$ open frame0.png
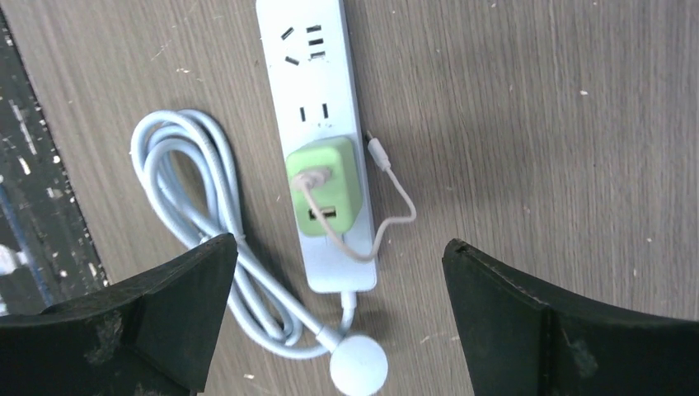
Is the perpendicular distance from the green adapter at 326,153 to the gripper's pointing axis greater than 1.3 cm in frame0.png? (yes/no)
yes
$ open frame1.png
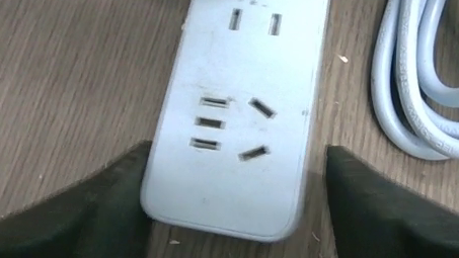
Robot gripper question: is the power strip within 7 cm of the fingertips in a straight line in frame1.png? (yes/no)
yes
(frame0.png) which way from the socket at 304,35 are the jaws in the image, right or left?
right
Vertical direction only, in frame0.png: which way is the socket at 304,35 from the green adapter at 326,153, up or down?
up
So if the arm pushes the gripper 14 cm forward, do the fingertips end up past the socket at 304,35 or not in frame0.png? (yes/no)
yes
